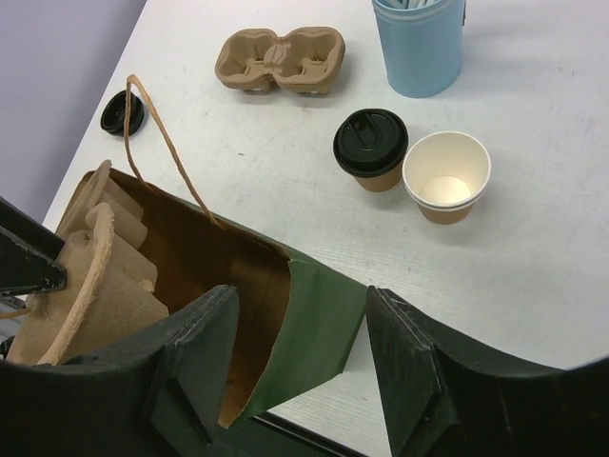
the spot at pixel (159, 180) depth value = 66.2 cm
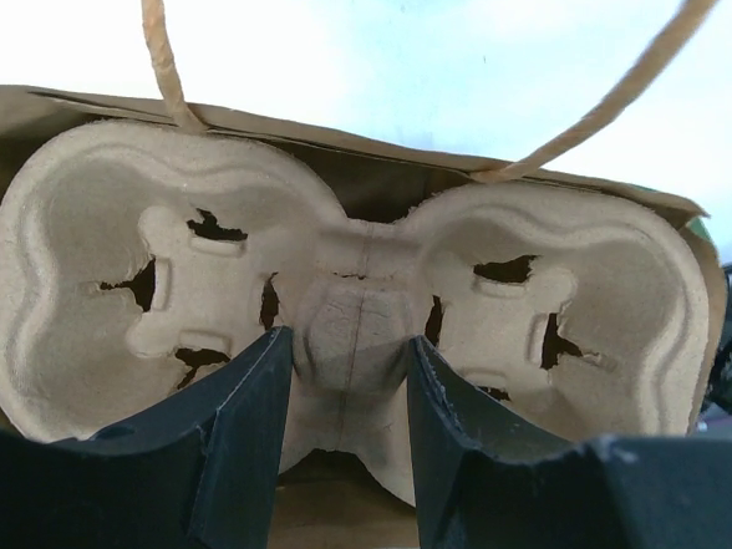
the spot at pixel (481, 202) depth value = 13.9 cm
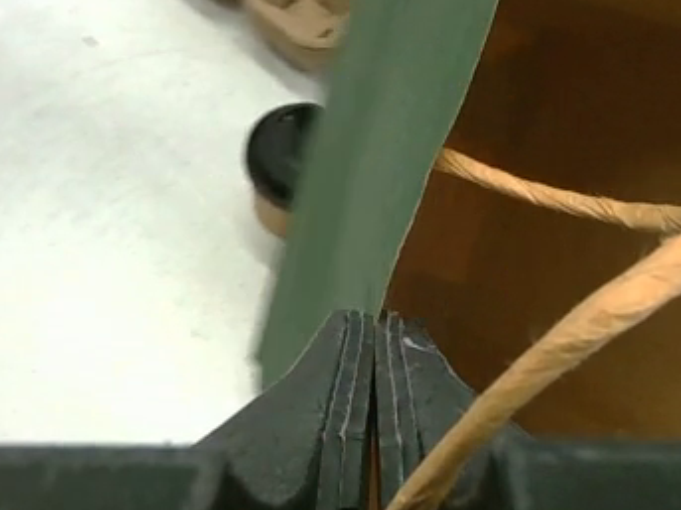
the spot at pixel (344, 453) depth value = 8.8 cm
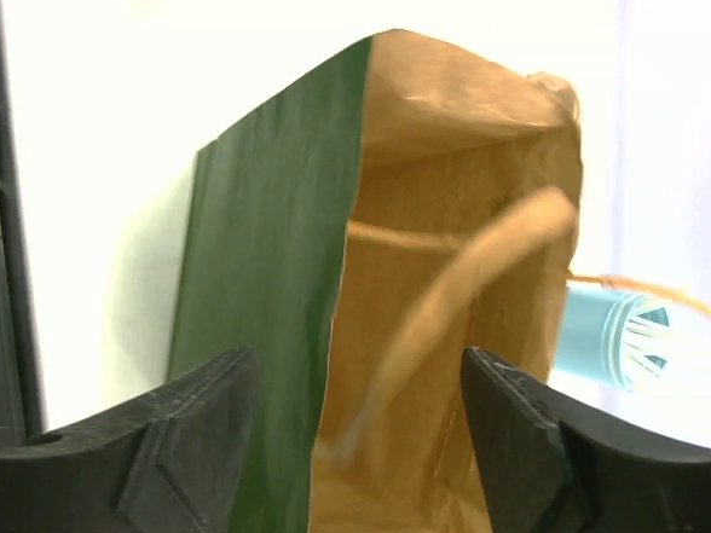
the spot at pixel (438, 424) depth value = 27.8 cm
